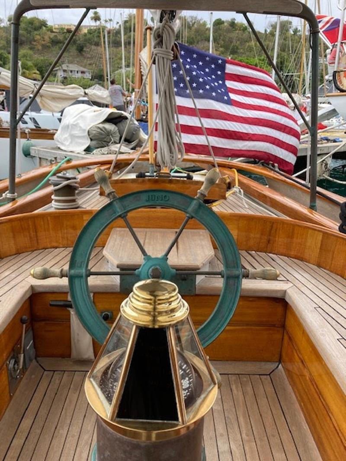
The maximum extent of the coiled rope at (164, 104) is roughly 1.01 meters.
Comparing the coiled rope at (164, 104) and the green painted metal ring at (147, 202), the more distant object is the coiled rope.
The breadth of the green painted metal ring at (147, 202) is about 0.83 meters.
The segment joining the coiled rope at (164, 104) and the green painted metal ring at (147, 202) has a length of 1.15 meters.
